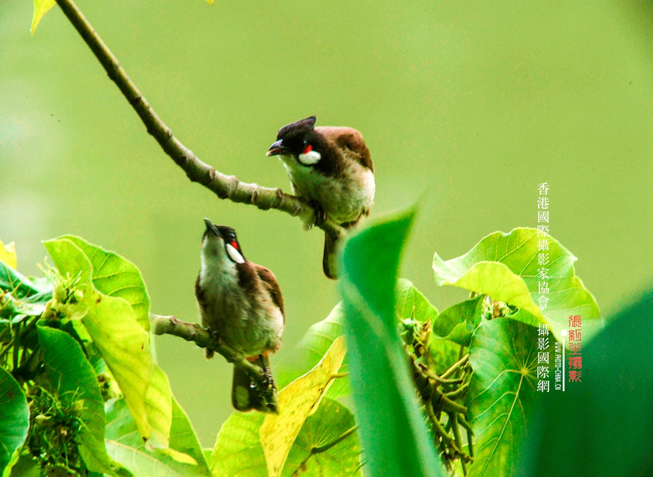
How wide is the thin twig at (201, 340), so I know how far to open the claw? about 1.3cm
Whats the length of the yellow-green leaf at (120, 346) about 15.6cm
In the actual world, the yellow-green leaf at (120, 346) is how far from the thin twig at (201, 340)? about 6.9cm
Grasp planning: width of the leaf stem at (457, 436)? about 0.5cm
